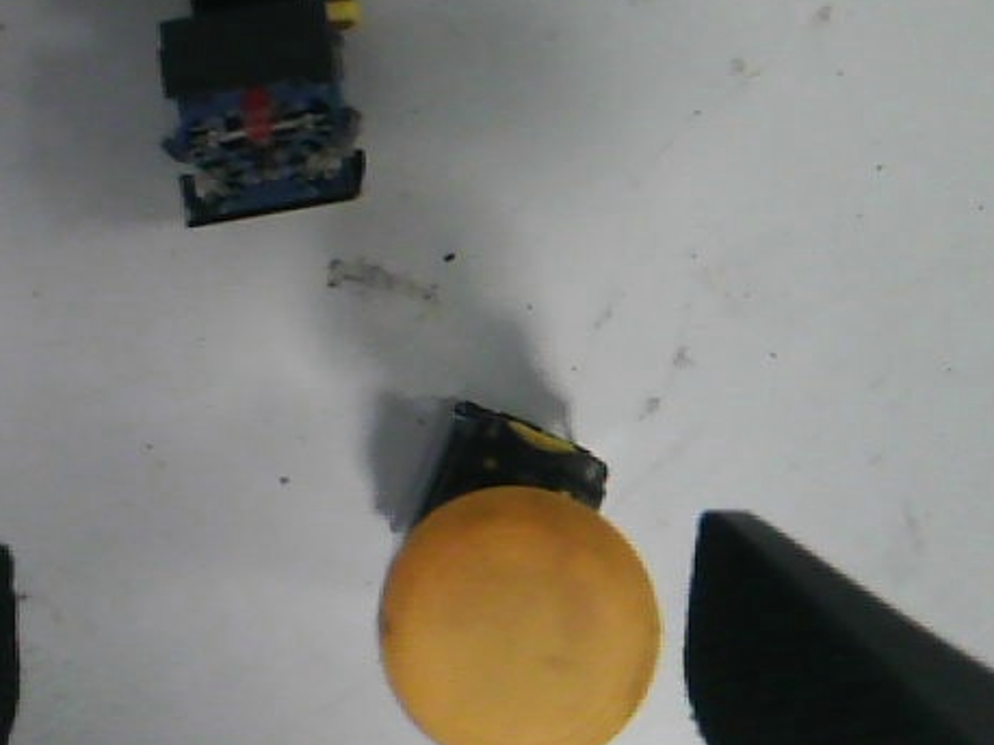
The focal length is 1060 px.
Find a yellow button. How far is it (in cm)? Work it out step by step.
Position in the image: (520, 609)
Edges: (382, 629), (659, 629)
Size in the image = 659 - 382 = 277 px
Actual size ~ 3.9 cm
Distance = focal length * actual size / size in the image = 1060 * 3.9 / 277 = 14.9 cm
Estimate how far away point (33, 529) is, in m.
0.235
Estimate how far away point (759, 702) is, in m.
0.094
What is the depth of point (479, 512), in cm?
15.0
